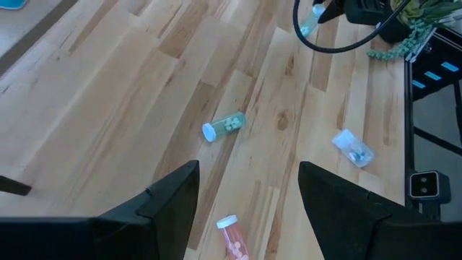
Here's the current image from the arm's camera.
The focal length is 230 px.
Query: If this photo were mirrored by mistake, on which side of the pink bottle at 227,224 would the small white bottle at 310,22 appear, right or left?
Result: left
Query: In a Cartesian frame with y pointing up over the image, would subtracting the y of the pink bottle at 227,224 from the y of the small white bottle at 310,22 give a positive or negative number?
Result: positive
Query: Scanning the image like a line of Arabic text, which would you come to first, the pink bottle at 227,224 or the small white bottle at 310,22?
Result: the small white bottle
